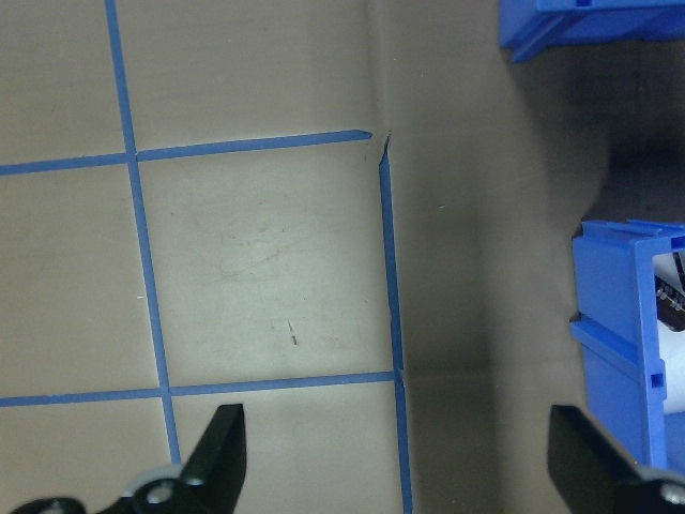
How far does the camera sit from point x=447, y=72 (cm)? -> 45.7 centimetres from the camera.
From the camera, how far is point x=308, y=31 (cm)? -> 45.7 centimetres.
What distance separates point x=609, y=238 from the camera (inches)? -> About 16.0 inches from the camera.
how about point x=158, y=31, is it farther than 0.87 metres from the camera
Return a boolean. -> false
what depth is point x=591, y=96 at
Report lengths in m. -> Close to 0.455 metres.
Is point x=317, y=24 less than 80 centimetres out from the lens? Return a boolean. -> true
